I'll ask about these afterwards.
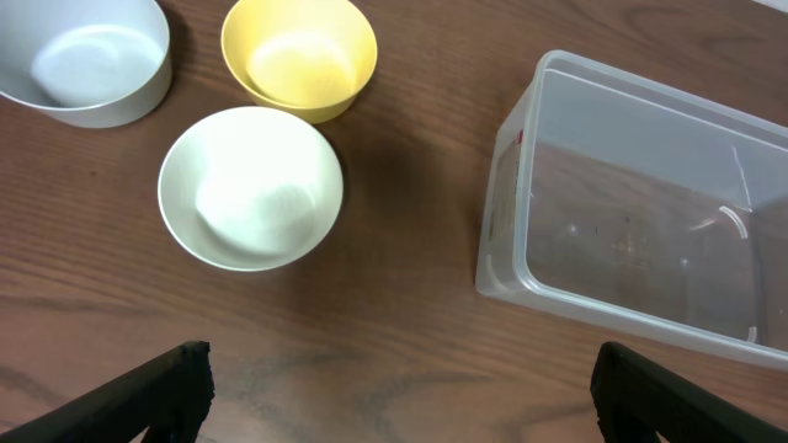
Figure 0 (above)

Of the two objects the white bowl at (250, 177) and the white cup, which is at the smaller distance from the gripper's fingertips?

The white bowl

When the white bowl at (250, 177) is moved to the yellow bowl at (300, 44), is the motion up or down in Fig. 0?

Up

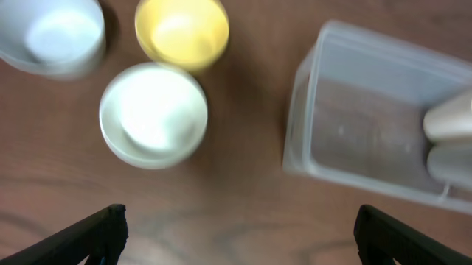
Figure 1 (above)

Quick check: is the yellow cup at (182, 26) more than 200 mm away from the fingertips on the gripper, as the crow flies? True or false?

True

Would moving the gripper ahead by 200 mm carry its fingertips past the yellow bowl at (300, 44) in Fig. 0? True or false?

False

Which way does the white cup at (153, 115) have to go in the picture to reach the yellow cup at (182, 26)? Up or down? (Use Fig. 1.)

Up

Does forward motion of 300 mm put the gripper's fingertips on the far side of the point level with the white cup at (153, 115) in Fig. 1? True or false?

True

